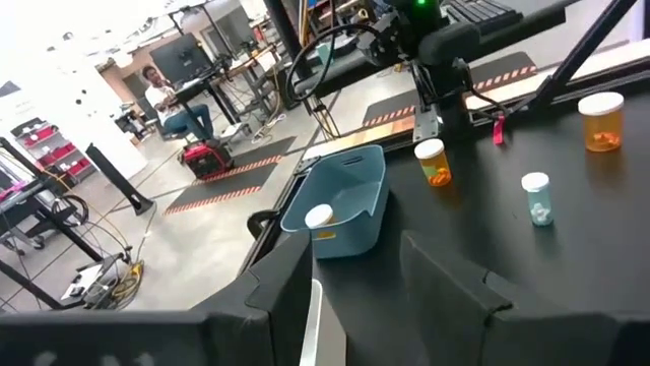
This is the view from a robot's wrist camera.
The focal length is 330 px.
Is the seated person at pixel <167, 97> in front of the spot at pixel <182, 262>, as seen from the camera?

no

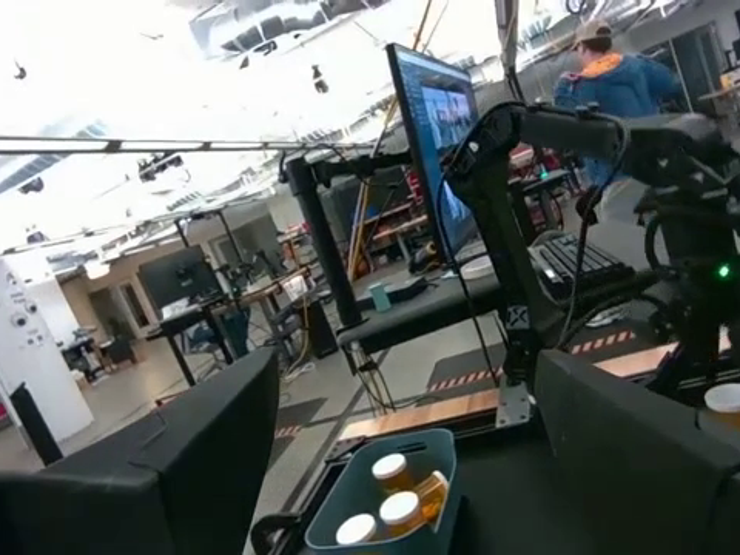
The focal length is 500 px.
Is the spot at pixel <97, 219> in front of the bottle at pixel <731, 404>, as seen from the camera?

no

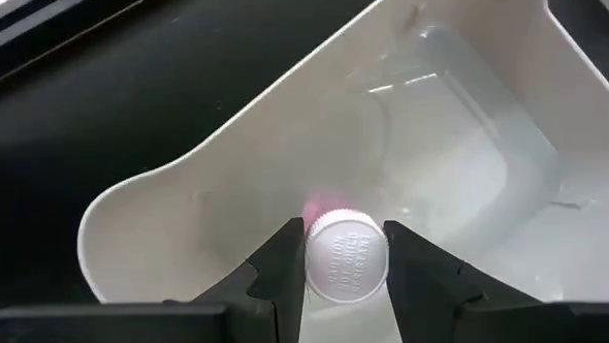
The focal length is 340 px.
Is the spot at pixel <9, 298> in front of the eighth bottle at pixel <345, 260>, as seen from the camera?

no

